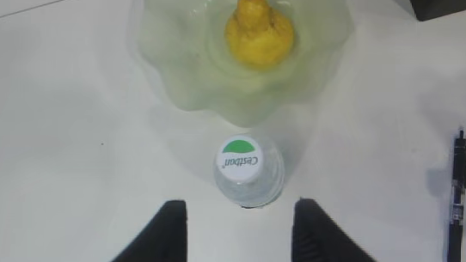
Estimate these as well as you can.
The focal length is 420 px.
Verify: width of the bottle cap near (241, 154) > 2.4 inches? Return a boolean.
False
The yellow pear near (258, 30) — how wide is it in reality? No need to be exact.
Approximately 3 inches
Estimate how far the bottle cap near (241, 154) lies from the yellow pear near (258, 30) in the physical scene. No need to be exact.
Approximately 7 inches
